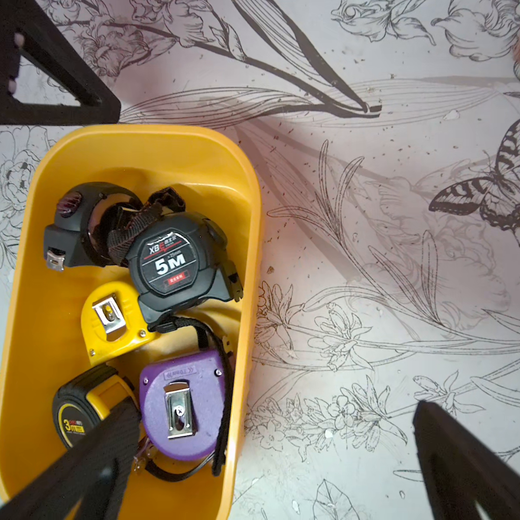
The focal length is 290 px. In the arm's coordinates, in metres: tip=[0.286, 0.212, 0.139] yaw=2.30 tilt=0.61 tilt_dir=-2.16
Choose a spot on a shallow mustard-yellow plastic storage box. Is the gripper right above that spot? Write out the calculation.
Shallow mustard-yellow plastic storage box: pixel (145, 157)
Going straight down, the gripper lands at: (307, 349)
Gap right in the image ≈ -0.117 m
Gap up in the image ≈ 0.133 m
Image right, in the arm's axes = (cos(yaw), sin(yaw)) = (cos(2.30), sin(2.30)) = (-0.666, 0.746)
Image up, in the arm's axes = (-sin(yaw), cos(yaw)) = (-0.746, -0.666)
Move = gap right × image right + gap up × image up = -0.117 × (-0.666, 0.746) + 0.133 × (-0.746, -0.666) = (-0.021, -0.176) m
Target = tip + move = (0.286, 0.212) + (-0.021, -0.176) = (0.265, 0.036) m
Length of the move = √((-0.021)² + (-0.176)²) = 0.177 m
Lined up (within 0.02 m)? 0.177 ≥ 0.02, so no
